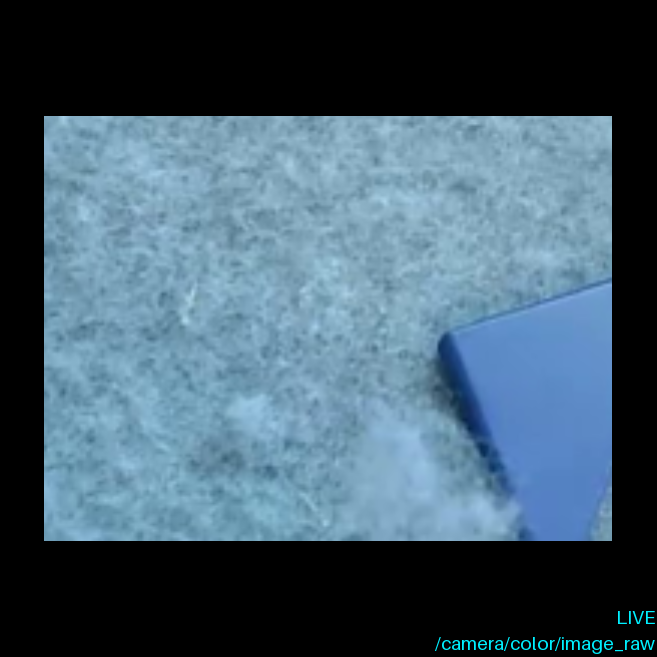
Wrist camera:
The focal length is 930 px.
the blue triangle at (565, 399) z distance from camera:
14.2 cm
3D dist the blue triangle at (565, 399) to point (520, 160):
4.6 cm
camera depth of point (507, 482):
13.7 cm
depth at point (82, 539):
14.1 cm
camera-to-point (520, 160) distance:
16.3 cm
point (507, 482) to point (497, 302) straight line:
3.3 cm
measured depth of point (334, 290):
15.5 cm
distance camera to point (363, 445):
14.7 cm
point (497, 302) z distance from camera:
15.5 cm
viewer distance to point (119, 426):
14.7 cm
